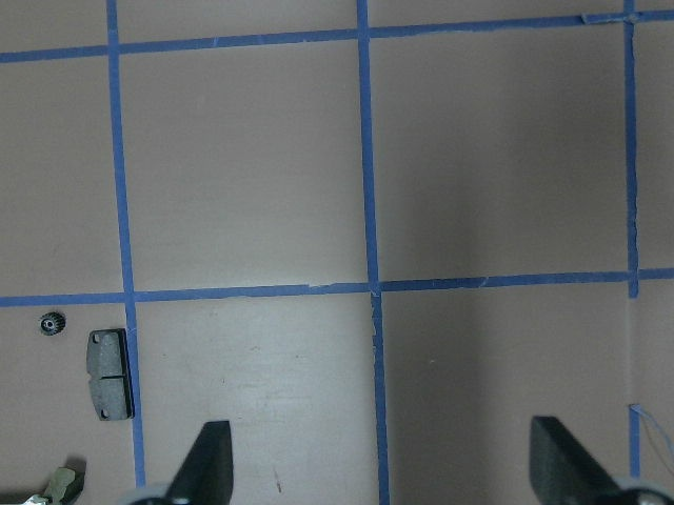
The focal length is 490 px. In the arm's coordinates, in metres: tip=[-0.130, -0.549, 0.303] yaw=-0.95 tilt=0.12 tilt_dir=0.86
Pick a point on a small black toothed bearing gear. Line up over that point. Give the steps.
Small black toothed bearing gear: pixel (53, 323)
Spot straight below the gripper: (365, 314)
Offset right in the image: about -0.304 m
Offset up in the image: about -0.004 m
Image right, in the arm's axes = (cos(yaw), sin(yaw)) = (cos(-0.95), sin(-0.95)) = (0.582, -0.813)
Image up, in the arm's axes = (-sin(yaw), cos(yaw)) = (0.813, 0.582)
Move = offset right * image right + offset up * image up = -0.304 * (0.582, -0.813) + (-0.004) * (0.813, 0.582) = (-0.180, 0.245) m
Target = tip + move = (-0.130, -0.549) + (-0.180, 0.245) = (-0.310, -0.304) m
Length of the move = sqrt((-0.180)^2 + 0.245^2) = 0.304 m
Lined up to begin with (within 0.02 m)? 0.304 >= 0.02, so no
